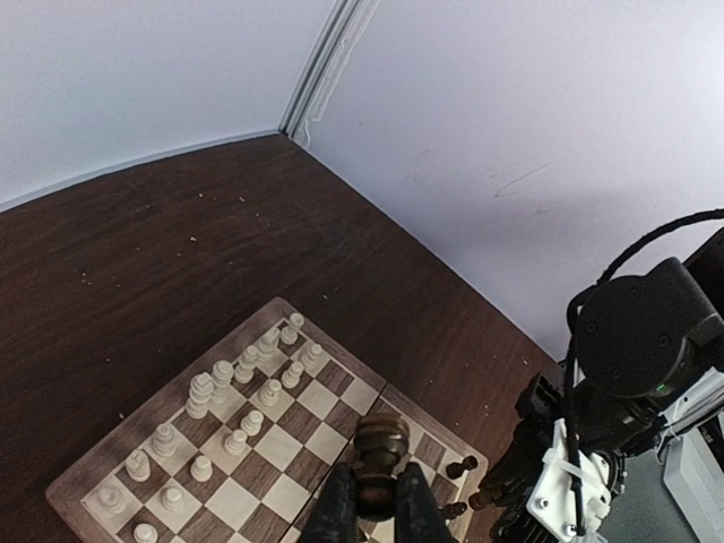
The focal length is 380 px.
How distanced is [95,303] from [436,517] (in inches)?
14.13

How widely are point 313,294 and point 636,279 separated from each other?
0.353m

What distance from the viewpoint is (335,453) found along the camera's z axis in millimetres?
298

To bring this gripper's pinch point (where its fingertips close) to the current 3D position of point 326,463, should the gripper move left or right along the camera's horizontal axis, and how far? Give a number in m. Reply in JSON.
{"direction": "left", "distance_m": 0.039}

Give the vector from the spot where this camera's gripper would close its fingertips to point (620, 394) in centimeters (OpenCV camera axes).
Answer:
(11.2, -0.2, 5.0)

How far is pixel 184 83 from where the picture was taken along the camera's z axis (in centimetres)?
44.9

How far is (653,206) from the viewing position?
0.489 meters

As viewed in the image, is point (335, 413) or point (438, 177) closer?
point (335, 413)

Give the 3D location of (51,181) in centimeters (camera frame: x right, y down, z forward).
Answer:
(-40.7, -12.8, 35.5)

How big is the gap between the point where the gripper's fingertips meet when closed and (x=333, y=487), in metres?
0.019

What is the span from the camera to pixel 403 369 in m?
0.433

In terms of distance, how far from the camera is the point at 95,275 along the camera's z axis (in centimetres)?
31.3

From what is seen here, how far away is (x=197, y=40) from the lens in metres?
0.409

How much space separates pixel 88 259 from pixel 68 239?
4.0cm

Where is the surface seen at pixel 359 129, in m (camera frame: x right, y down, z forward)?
(-0.024, -0.290, 0.684)

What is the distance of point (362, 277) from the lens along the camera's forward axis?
0.511 meters

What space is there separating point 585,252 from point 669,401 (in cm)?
45.2

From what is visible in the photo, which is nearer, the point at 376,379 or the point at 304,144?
the point at 376,379

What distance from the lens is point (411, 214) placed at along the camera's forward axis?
70.9cm

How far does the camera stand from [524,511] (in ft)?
0.556

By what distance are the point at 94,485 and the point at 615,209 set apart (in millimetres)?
721

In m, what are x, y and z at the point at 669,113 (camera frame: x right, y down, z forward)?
(0.451, -0.257, 0.419)

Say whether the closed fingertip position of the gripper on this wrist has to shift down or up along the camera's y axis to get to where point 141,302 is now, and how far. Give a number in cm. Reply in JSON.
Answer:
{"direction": "up", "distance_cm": 3.4}

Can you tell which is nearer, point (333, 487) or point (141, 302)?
point (333, 487)

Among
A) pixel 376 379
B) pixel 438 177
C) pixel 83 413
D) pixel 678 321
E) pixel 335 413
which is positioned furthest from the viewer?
pixel 438 177

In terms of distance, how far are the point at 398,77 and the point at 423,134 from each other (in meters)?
0.112

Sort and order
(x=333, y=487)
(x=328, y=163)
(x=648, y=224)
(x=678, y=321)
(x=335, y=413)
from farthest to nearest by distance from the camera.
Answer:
(x=328, y=163)
(x=648, y=224)
(x=335, y=413)
(x=678, y=321)
(x=333, y=487)
